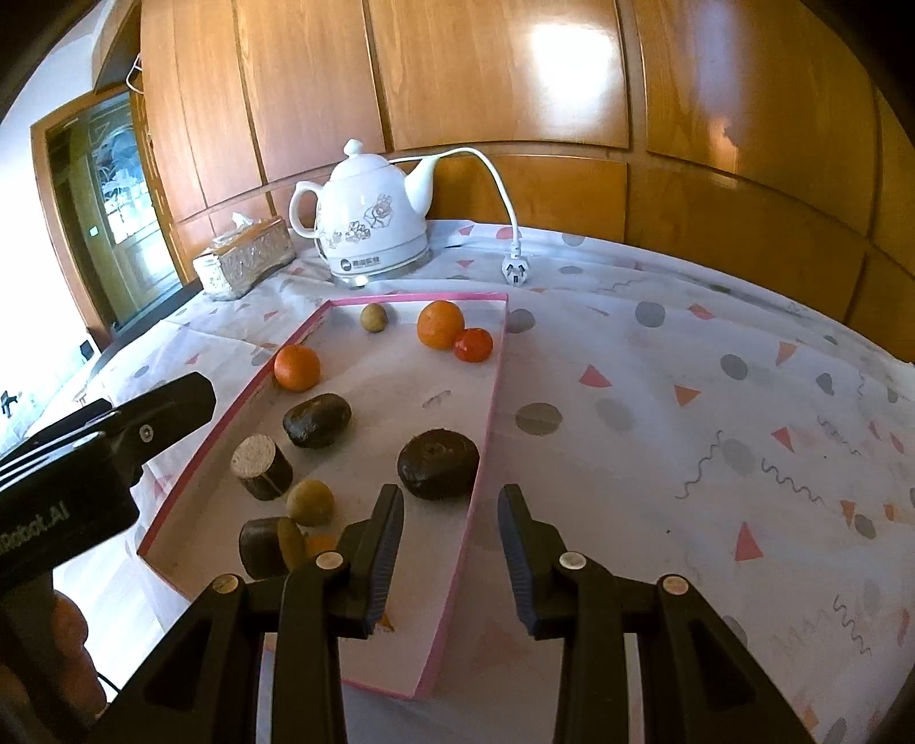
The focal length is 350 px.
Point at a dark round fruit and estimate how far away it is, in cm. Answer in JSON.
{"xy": [438, 464], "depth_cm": 17.5}
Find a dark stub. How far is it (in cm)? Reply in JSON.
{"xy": [262, 547], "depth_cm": 14.0}
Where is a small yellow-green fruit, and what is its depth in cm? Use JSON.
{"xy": [309, 501], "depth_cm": 16.9}
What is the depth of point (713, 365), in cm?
25.0
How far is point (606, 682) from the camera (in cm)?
4.2
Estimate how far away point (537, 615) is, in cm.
6.6
